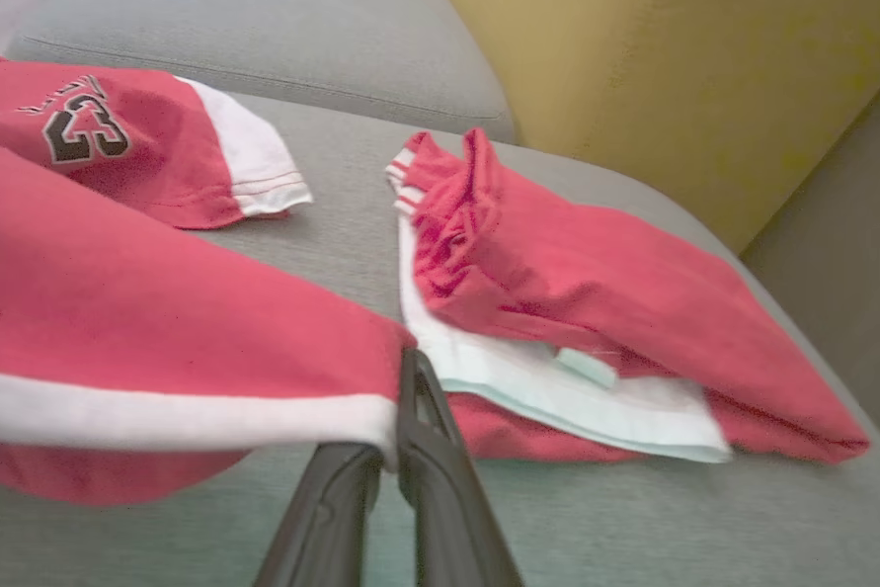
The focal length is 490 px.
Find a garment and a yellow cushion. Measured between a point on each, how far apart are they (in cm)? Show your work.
Garment: pixel (554, 271), depth: about 19.1 cm
Yellow cushion: pixel (694, 51), depth: about 43.9 cm
Gap across the image: about 31.8 cm
Depth gap = 43.9 - 19.1 = 24.8 cm
Distance = sqrt(gap across the image^2 + depth gap^2) = sqrt(31.8^2 + 24.8^2) = 40.3 cm
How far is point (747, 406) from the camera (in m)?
0.199
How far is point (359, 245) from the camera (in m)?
0.232
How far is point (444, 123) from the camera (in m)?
0.524
